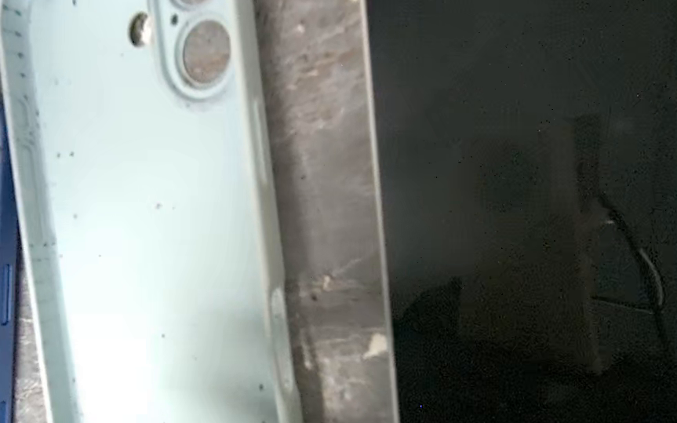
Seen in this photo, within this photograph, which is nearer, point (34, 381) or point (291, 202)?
point (291, 202)

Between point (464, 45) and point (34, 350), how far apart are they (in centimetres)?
14.0

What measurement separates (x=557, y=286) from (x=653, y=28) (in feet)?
0.134

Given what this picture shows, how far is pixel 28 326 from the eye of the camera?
0.478 ft

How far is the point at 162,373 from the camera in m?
0.131

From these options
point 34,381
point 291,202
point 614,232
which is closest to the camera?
point 614,232

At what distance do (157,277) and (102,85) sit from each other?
51 mm

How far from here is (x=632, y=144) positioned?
0.097 m

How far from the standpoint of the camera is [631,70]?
97 mm

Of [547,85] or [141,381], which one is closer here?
[547,85]

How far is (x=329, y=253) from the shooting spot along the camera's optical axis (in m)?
0.119

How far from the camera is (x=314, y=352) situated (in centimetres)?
12.0

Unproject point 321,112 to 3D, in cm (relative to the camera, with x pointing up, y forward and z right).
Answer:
(2.0, 11.9, -0.5)

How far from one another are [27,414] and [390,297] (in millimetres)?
122

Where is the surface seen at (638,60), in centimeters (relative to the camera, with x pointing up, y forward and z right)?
(2.2, 9.7, 4.6)

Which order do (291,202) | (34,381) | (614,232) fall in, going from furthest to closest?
1. (34,381)
2. (291,202)
3. (614,232)

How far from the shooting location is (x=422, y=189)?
10.6cm

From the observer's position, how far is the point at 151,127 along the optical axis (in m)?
0.131

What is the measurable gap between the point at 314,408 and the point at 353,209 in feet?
0.145

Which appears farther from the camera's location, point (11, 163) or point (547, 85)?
point (11, 163)

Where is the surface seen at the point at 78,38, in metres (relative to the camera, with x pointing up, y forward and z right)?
(0.044, 0.137, -0.072)

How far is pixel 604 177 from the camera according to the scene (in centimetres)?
9.9

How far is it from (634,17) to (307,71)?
0.191 ft
